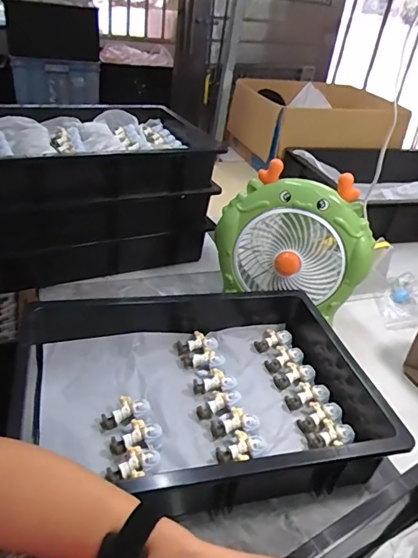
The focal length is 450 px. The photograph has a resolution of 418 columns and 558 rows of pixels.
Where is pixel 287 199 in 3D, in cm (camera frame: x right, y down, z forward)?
(12.9, -13.1, 72.6)

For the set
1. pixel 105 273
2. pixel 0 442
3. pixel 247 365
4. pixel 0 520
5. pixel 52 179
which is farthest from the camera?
pixel 105 273

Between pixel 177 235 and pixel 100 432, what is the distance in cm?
47.0

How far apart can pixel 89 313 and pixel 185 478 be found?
0.329 m

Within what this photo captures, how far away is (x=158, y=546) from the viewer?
0.339 m

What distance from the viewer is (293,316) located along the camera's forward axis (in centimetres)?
80.0

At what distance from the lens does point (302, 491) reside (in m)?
0.549

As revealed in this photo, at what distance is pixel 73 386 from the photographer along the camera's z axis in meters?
0.656

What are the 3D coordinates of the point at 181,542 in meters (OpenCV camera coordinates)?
(-0.021, 0.198, 0.341)

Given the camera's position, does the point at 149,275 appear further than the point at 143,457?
Yes

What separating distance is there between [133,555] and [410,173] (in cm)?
171.4

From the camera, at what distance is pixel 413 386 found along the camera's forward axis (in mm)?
737

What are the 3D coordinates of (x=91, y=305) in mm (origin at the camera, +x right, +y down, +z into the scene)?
(-182, 41, 690)

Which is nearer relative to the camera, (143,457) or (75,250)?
(143,457)

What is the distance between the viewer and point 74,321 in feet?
2.270

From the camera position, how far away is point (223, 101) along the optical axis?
214.5cm

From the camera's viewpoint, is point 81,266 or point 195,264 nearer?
point 81,266

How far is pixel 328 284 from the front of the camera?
0.764 m

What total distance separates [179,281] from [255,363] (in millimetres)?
294

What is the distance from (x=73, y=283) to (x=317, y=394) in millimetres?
538

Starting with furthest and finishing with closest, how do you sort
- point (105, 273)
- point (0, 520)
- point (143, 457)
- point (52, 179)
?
point (105, 273) → point (52, 179) → point (143, 457) → point (0, 520)

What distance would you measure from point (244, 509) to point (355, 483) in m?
0.146

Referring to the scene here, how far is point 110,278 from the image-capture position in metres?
0.953
